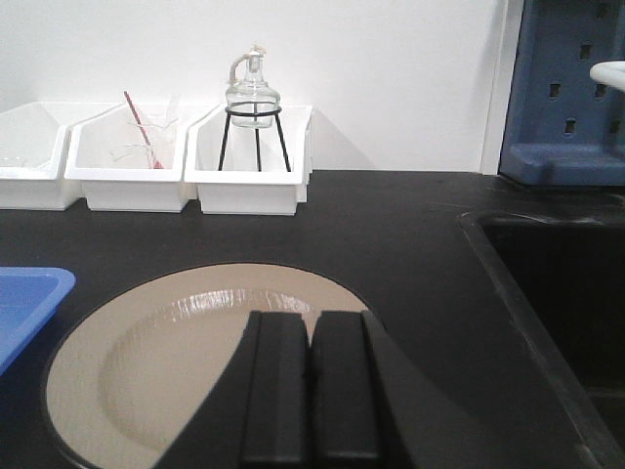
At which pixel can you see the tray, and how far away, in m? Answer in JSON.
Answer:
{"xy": [24, 304], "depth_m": 0.456}

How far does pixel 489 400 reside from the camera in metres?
0.351

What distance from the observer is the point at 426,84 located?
785 mm

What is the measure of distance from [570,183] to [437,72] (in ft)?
0.860

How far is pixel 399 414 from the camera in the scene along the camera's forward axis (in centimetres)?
7.6

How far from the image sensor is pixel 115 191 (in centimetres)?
65.8

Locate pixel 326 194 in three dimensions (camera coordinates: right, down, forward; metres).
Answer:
(0.024, -0.038, 0.738)

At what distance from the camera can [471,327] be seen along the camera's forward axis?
43.1cm

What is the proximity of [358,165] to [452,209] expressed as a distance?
214 mm

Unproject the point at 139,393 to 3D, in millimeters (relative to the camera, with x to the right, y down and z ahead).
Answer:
(-114, 116, 326)

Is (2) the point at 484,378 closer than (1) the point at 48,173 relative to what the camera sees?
Yes

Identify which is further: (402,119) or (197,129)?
(402,119)

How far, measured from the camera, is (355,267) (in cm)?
53.2

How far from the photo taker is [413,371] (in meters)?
0.091

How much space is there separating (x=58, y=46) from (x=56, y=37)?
0.52 inches

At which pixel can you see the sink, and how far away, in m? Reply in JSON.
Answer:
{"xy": [557, 292], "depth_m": 0.629}

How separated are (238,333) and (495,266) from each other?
300 millimetres

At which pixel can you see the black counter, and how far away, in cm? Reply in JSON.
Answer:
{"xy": [410, 226], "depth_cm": 63.1}

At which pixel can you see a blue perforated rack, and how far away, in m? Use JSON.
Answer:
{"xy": [571, 88], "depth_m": 0.744}

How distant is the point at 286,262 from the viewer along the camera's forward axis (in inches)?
21.37

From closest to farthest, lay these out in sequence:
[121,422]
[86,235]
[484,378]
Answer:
[121,422]
[484,378]
[86,235]
